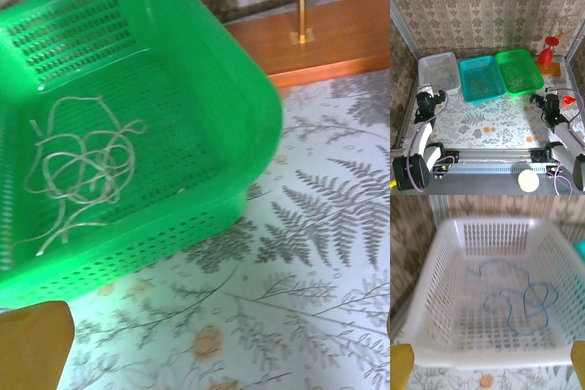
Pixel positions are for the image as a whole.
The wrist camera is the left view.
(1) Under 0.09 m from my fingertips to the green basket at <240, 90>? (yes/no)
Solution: No
